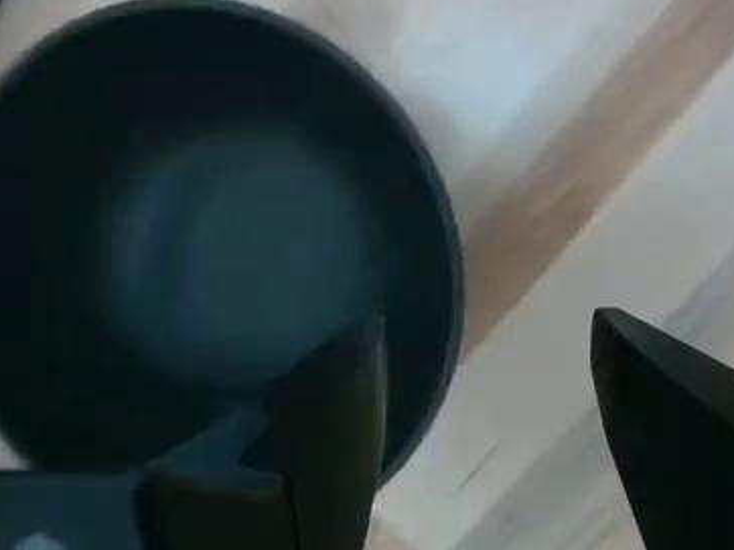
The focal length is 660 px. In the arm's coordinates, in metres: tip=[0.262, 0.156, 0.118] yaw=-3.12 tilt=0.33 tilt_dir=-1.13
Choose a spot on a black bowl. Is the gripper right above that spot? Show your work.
Black bowl: pixel (197, 205)
Going straight down, the gripper lands at: (504, 261)
Offset right in the image: about -0.113 m
Offset up in the image: about 0.020 m
Image right, in the arm's axes = (cos(yaw), sin(yaw)) = (cos(-3.12), sin(-3.12)) = (-1.000, -0.022)
Image up, in the arm's axes = (-sin(yaw), cos(yaw)) = (0.022, -1.000)
Move = offset right * image right + offset up * image up = -0.113 * (-1.000, -0.022) + 0.020 * (0.022, -1.000) = (0.113, -0.018) m
New position = tip + move = (0.262, 0.156) + (0.113, -0.018) = (0.375, 0.138) m
Length of the move = sqrt(0.113^2 + (-0.018)^2) = 0.114 m
Lined up (within 0.02 m)? 0.114 >= 0.02, so no
